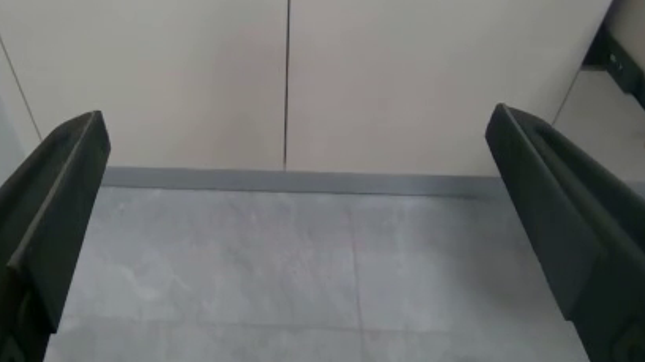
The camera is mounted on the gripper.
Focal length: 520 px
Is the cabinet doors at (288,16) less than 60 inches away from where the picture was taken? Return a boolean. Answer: true
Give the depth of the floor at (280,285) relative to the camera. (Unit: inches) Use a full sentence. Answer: Looking through the camera, the floor at (280,285) is about 35.5 inches away.
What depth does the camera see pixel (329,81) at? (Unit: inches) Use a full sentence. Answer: The picture puts pixel (329,81) at a depth of 30.3 inches.
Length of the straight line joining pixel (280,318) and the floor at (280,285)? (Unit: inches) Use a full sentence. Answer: Measured in 3D, the distance from pixel (280,318) to the floor at (280,285) is 2.4 inches.
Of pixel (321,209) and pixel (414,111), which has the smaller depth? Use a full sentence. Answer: Between pixel (321,209) and pixel (414,111), the lens is nearest to pixel (414,111).
